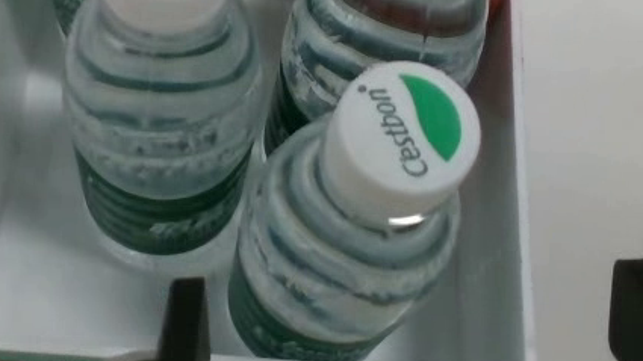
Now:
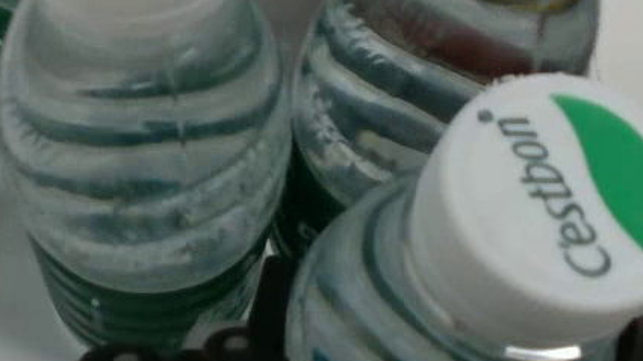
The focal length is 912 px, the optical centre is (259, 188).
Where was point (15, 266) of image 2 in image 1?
[74, 167]
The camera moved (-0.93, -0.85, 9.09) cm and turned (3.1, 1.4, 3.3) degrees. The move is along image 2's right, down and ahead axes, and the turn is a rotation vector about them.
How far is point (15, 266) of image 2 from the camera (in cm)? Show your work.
Same point in image 1: (74, 167)
Lens distortion: small
With the camera's turn undone = (74, 167) rotated by (-3.1, -1.4, -3.3) degrees = (51, 228)
Disparity in y = 228 - 266 = -38 px
Pixels from centre = 228 - 188 = 40 px
Depth = (focal length * move down - pixels from centre * move ahead) / disparity = (912 * (-0.85) - 40 * 9.09) / (-38) = (-775.2 - 363.6) / (-38) = -1138.8 / (-38) = 30.0 cm
